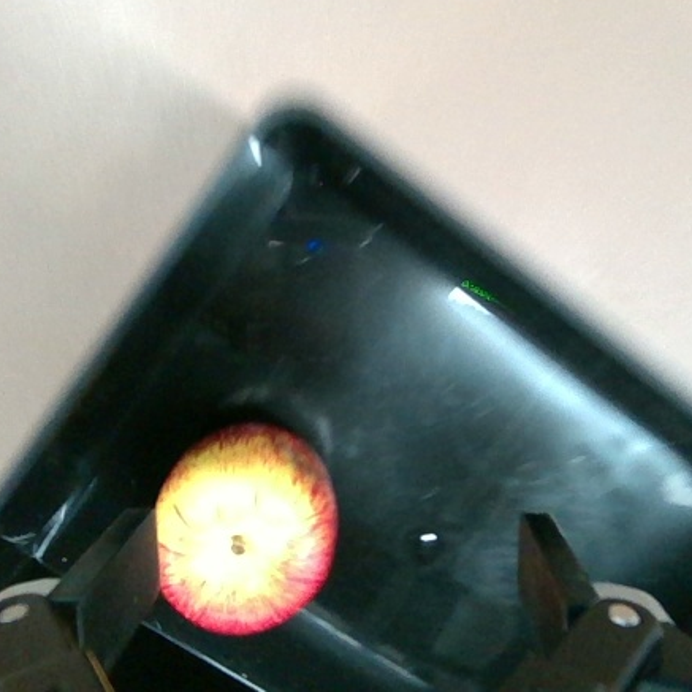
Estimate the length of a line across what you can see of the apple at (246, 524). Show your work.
Actual span ~ 8.0 cm
Endpoints: (246, 423), (246, 634)
Span in pixels = 634 - 423 = 211 px
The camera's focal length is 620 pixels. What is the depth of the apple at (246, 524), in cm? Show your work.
Distance = focal length * actual span / span in pixels = 620 * 8.0 / 211 = 23.5 cm
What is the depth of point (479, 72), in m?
0.27
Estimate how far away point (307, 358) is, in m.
0.28
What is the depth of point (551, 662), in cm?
8.7
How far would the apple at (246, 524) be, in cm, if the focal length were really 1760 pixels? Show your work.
Distance = focal length * actual span / span in pixels = 1760 * 8.0 / 211 = 66.7 cm
